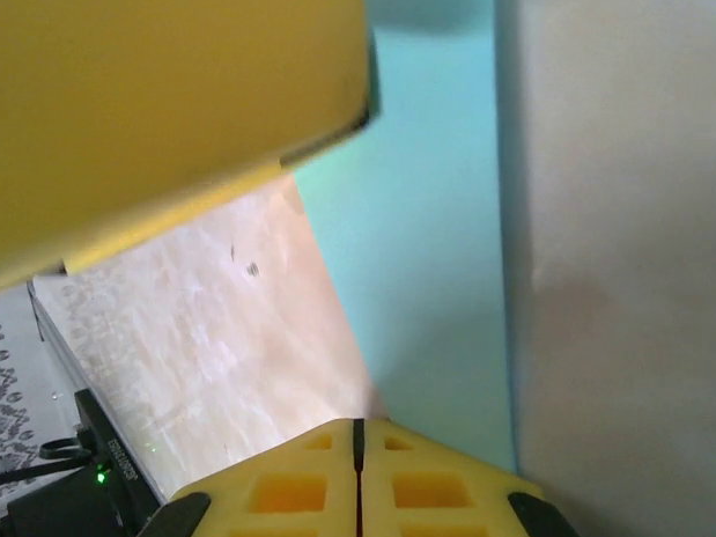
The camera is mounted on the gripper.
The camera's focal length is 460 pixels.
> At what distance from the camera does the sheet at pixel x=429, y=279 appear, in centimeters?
7.3 cm.
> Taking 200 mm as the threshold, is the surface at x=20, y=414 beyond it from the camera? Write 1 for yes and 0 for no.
1
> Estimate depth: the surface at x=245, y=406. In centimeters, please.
14.0 cm.
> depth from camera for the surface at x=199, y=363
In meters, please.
0.161 m.
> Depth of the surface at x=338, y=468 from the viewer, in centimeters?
7.0 cm.
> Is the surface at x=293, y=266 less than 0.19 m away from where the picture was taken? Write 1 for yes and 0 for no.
1
